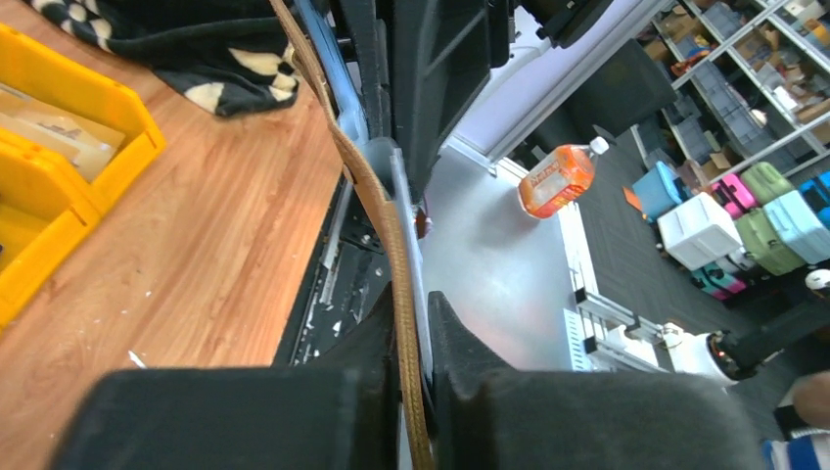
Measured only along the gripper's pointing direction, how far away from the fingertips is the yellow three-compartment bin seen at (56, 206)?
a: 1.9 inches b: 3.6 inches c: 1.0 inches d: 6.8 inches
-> d
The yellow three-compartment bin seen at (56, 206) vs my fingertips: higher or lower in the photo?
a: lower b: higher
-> b
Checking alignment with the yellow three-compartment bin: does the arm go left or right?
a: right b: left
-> b
